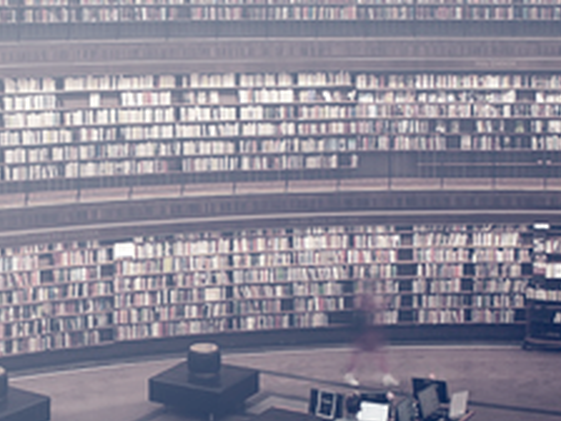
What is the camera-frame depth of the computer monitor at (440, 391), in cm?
1314.5
